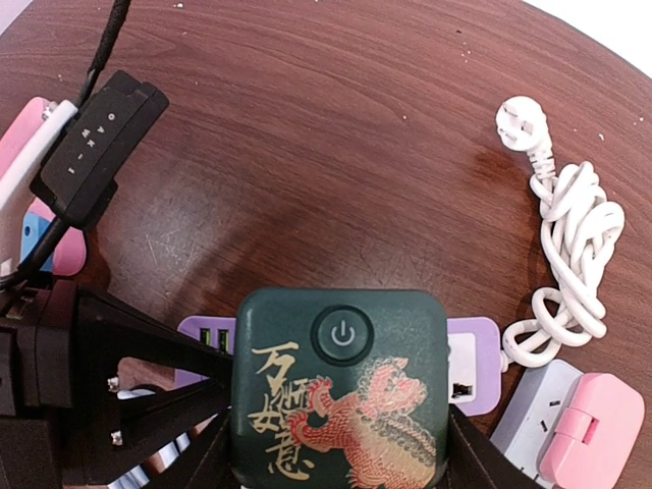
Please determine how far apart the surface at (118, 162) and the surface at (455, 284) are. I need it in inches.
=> 7.0 inches
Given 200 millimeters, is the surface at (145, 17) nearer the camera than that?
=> No.
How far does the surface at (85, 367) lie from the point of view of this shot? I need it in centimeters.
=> Close to 8.1 centimeters.
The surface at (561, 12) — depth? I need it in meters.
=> Roughly 0.276 meters from the viewpoint.
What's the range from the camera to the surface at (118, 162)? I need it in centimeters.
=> Approximately 8.9 centimeters.
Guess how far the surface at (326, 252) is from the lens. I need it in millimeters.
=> Somewhere near 196 millimeters.
